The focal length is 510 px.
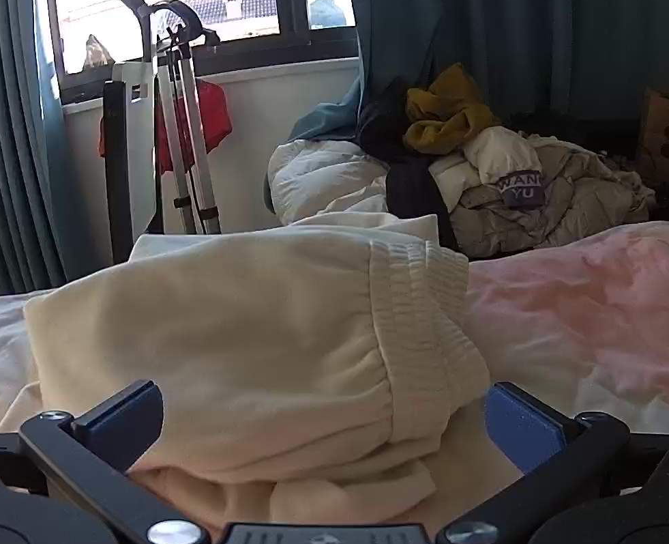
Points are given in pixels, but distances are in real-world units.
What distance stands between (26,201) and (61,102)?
347mm

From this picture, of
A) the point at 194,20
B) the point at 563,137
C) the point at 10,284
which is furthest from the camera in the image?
the point at 10,284

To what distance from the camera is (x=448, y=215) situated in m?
1.015

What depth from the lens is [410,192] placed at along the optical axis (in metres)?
1.045

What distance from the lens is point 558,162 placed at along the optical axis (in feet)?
3.276

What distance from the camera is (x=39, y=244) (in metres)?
1.473

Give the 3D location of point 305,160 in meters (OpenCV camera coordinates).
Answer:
(-0.072, -0.275, 1.244)

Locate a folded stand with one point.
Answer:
[178, 144]

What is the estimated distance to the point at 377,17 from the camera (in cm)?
123.9

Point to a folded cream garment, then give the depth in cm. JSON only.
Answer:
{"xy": [251, 334], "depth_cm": 30.5}

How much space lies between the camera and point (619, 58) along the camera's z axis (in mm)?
1387

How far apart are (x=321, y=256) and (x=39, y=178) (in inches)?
55.72

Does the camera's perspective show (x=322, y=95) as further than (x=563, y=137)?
Yes

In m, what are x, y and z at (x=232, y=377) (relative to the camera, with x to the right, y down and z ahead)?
(-0.060, 0.063, 0.293)

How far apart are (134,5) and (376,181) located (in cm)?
73.0

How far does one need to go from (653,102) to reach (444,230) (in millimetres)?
915

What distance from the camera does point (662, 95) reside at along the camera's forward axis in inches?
49.53

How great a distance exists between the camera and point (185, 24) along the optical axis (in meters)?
0.995
